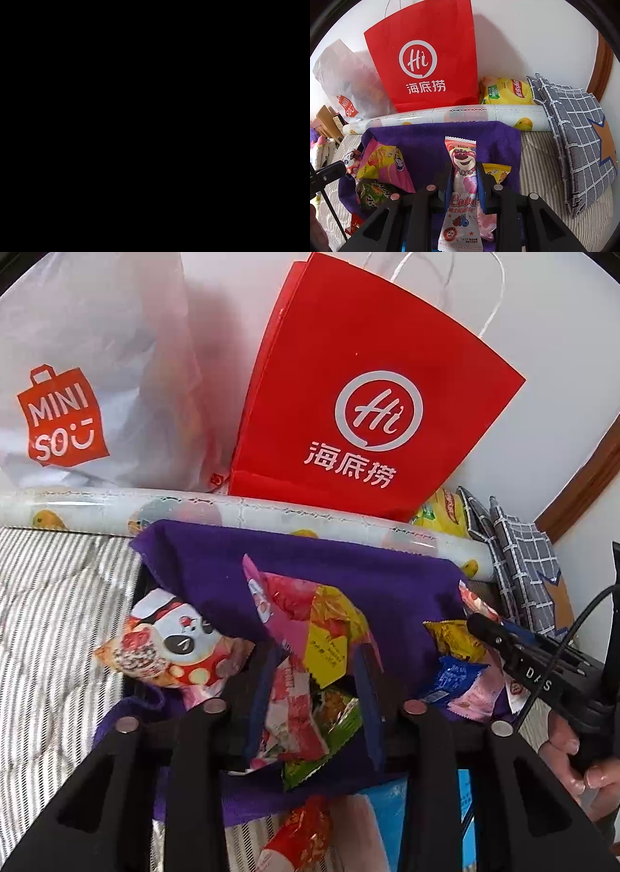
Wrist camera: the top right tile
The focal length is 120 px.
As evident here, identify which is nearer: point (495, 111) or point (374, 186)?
point (374, 186)

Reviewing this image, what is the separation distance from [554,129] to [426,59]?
28.4cm

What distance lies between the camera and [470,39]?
14.5cm

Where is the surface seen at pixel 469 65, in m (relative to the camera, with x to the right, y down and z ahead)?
(0.011, -0.124, 0.186)

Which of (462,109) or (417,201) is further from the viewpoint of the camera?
(462,109)

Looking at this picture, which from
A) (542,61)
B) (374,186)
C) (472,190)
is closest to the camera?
(472,190)

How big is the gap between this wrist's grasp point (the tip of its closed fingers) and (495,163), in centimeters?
7.8

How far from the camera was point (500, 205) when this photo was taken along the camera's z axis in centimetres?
6.3

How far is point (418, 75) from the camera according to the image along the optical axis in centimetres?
21.1

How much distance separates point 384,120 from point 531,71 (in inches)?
16.79

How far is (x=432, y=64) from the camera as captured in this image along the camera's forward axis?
0.628 ft

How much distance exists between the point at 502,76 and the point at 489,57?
0.068 m

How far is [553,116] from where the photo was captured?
0.589 ft

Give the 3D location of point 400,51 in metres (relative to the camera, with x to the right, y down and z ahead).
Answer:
(-0.123, -0.163, 0.166)

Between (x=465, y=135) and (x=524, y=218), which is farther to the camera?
(x=465, y=135)

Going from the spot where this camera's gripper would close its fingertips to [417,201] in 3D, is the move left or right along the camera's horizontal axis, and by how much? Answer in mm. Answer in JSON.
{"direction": "left", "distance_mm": 30}

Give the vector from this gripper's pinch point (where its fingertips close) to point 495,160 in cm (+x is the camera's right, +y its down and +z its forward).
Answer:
(5.3, 0.5, 5.9)

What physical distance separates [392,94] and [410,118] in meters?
0.099

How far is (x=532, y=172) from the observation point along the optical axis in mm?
182

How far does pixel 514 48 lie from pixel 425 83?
0.248m

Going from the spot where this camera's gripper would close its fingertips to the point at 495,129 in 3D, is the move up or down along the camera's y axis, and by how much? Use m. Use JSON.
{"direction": "up", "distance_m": 0.046}

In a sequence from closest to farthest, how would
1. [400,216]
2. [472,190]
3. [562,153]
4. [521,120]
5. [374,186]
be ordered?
[400,216] < [472,190] < [374,186] < [562,153] < [521,120]

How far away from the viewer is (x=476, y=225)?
8.0cm

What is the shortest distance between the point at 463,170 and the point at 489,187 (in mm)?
32

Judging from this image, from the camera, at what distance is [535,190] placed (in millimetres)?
159

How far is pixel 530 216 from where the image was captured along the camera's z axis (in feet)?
0.167

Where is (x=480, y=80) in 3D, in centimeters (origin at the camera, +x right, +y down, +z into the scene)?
(5.0, -15.6, 31.3)
